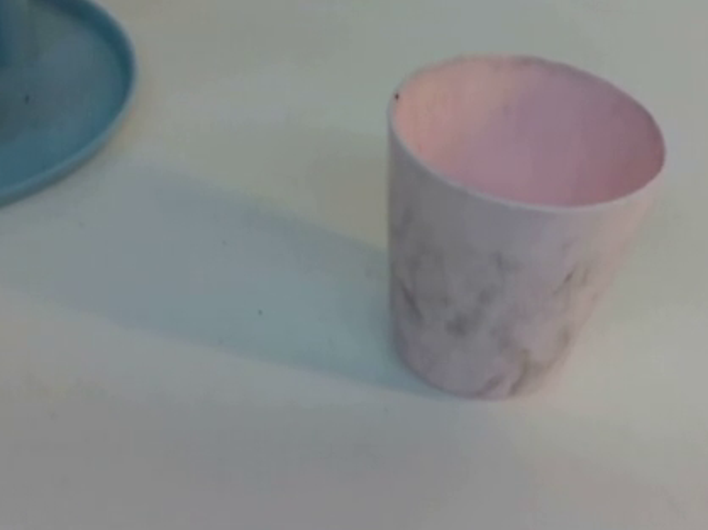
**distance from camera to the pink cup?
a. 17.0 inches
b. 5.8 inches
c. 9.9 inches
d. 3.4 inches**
c

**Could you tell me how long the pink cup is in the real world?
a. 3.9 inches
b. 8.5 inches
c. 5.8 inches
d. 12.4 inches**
a

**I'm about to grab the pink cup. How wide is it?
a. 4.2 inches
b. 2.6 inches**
b

